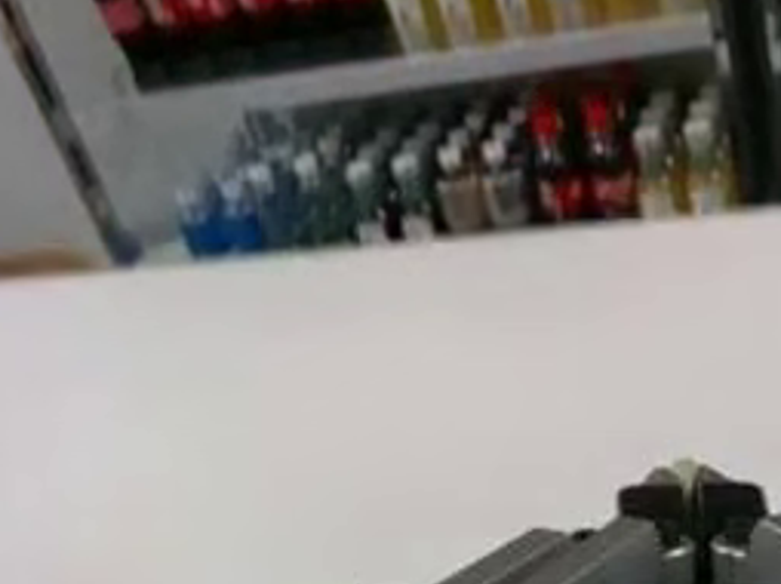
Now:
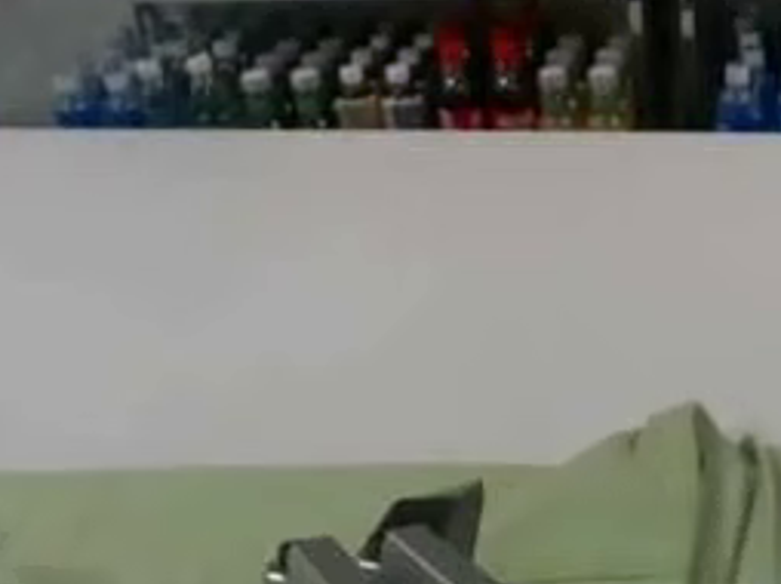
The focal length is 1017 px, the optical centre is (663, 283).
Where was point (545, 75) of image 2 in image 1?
[640, 136]
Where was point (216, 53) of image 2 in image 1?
[321, 150]
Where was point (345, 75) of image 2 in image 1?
[444, 157]
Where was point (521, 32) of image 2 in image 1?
[611, 96]
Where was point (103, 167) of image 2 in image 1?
[205, 303]
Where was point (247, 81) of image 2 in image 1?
[352, 174]
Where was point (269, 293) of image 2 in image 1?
[367, 432]
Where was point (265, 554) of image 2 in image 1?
out of view
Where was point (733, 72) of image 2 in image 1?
out of view
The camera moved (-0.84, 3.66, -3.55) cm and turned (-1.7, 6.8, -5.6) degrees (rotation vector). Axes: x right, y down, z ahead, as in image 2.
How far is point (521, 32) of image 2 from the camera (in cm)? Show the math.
Match in image 1: (611, 96)
Lens distortion: small
Corrected for the turn = (611, 96) rotated by (1.7, -6.8, 5.6) degrees = (509, 52)
Disparity in y = 52 - 32 = 20 px
Pixels from centre = 52 - 283 = -231 px
Depth = (focal length * move down - pixels from centre * move ahead) / disparity = (1017 * 3.66 - (-231) * (-3.55)) / 20 = (3722.22 - 820.05) / 20 = 2902.17 / 20 = 145.1 cm
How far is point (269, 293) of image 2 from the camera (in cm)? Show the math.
Match in image 1: (367, 432)
Lens distortion: small
Corrected for the turn = (367, 432) rotated by (1.7, -6.8, 5.6) degrees = (220, 370)
Disparity in y = 370 - 293 = 77 px
Pixels from centre = 370 - 283 = 87 px
Depth = (focal length * move down - pixels from centre * move ahead) / disparity = (1017 * 3.66 - 87 * (-3.55)) / 77 = (3722.22 - (-308.85)) / 77 = 4031.07 / 77 = 52.4 cm
